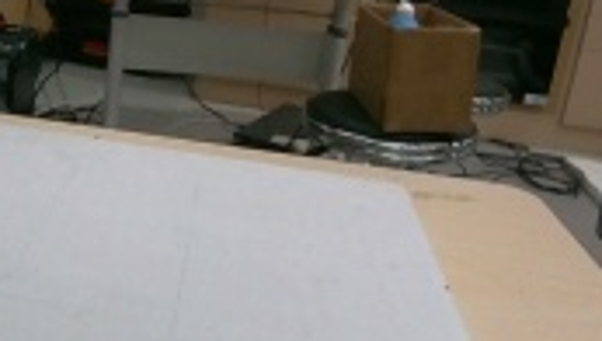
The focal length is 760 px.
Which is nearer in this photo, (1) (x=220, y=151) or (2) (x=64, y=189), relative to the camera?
(2) (x=64, y=189)

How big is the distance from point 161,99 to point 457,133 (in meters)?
1.65

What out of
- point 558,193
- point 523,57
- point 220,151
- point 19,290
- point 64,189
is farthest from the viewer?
point 523,57

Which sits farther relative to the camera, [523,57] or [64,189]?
[523,57]

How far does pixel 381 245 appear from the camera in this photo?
0.40 meters

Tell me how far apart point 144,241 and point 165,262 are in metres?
0.02

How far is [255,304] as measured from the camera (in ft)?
1.08

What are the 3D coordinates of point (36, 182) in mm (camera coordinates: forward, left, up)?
(397, 143, -7)

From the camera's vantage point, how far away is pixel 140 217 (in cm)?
38.1

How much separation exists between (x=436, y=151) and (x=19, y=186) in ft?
3.40

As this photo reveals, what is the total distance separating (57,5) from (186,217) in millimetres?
2726

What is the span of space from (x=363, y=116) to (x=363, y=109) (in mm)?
26

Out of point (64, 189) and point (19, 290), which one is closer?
point (19, 290)

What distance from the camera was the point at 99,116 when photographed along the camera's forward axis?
7.607ft

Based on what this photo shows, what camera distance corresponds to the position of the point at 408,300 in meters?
0.35

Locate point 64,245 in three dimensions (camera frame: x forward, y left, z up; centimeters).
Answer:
(34.1, 10.9, -3.4)

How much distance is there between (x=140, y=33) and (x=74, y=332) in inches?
67.10

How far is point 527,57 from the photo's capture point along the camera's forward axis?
9.502 ft

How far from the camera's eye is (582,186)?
103.35 inches

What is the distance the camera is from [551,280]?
1.453 feet

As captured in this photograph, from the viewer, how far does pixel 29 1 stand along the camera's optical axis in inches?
106.67

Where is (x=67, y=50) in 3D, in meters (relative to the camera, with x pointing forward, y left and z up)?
(2.942, 0.946, 0.482)

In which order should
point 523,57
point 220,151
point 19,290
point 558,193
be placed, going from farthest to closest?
point 523,57, point 558,193, point 220,151, point 19,290
